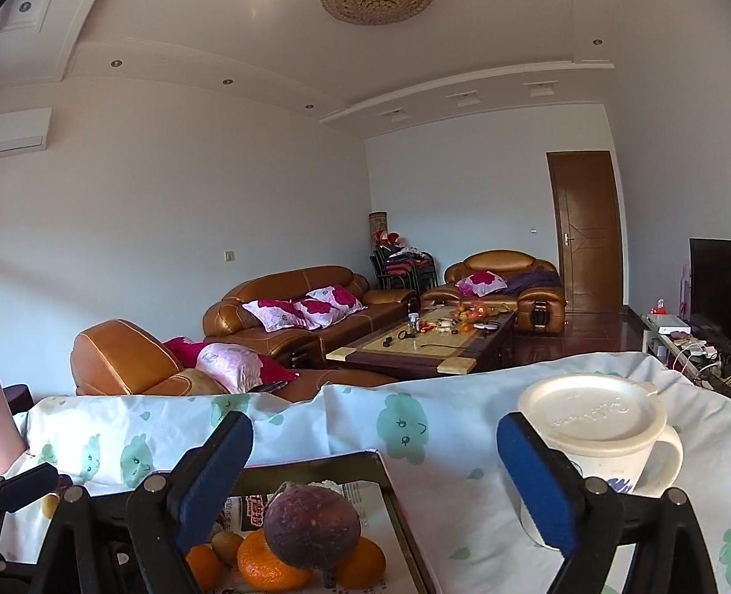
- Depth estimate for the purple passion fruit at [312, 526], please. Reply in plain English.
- That's 0.123 m.
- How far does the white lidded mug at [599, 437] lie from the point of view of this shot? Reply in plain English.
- Its depth is about 0.129 m.
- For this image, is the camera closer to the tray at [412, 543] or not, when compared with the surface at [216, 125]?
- yes
